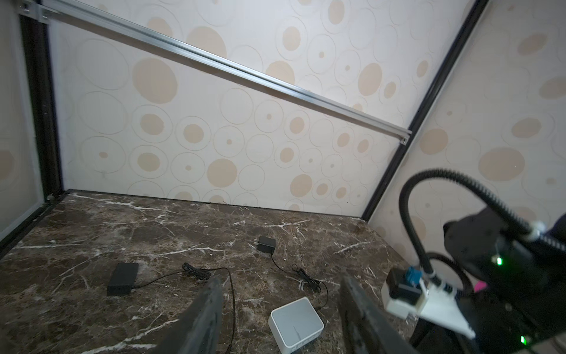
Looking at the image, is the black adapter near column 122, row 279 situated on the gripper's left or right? left
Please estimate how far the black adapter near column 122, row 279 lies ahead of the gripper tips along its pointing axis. approx. 188mm
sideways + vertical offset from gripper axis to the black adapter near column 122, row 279 left: 287mm / down: 233mm
